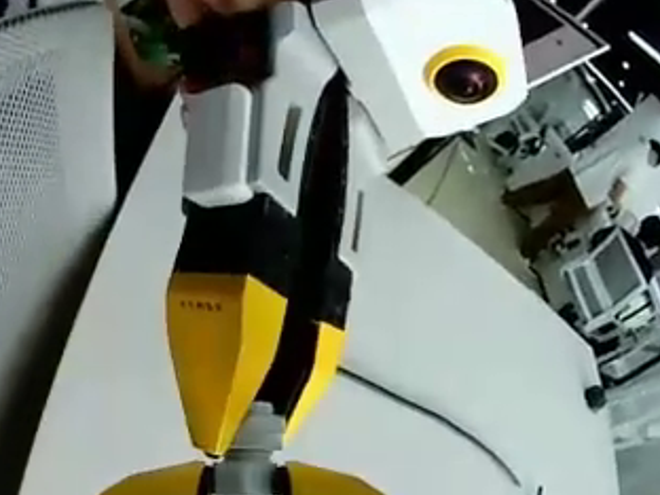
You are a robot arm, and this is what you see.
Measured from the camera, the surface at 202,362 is 10.5 centimeters away.
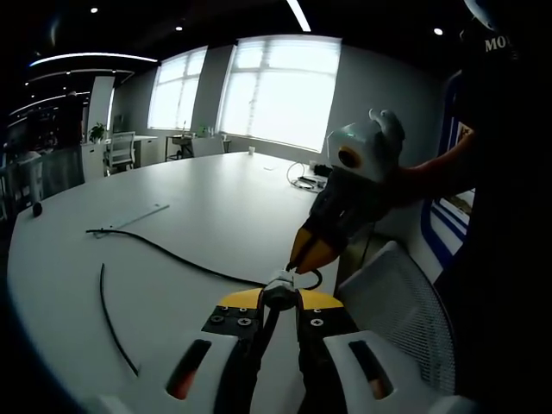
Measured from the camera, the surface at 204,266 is 36.2 centimeters away.
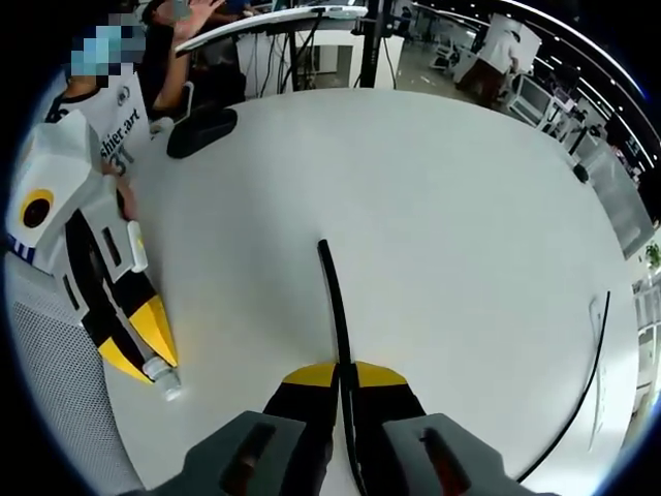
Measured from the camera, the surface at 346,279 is 14.8 centimeters away.
